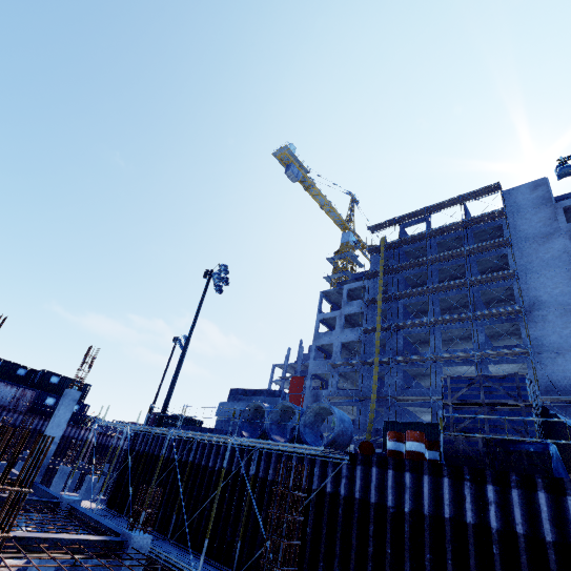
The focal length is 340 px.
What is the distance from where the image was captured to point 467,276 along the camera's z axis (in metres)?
37.1

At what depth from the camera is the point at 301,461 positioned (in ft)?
38.5

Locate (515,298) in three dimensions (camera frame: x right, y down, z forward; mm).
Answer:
(22050, 1279, 32881)

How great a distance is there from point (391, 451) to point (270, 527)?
190 inches

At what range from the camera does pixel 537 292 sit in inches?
1258

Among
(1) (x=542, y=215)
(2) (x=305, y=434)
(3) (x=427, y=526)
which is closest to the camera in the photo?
(3) (x=427, y=526)

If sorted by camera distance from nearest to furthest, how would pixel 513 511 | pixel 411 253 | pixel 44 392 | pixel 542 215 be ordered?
1. pixel 513 511
2. pixel 542 215
3. pixel 44 392
4. pixel 411 253

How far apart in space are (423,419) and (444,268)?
57.9 feet

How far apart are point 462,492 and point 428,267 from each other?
3514 cm

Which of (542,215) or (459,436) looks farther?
(542,215)

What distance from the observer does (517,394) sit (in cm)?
948

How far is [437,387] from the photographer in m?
33.1

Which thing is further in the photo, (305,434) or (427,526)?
(305,434)

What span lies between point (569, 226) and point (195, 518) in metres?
39.7

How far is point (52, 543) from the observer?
7.50 metres

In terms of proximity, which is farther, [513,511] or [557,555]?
[513,511]

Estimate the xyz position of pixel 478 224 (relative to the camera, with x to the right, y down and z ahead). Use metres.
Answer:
(22.01, -6.87, 39.18)

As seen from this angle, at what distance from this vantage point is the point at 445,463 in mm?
9668

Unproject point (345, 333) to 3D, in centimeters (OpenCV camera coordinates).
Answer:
(767, 631, 4340)

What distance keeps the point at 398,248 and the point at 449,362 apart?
17034mm

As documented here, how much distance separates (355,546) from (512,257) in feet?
108

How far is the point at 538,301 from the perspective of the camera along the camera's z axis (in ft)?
103

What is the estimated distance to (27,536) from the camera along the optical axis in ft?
23.3
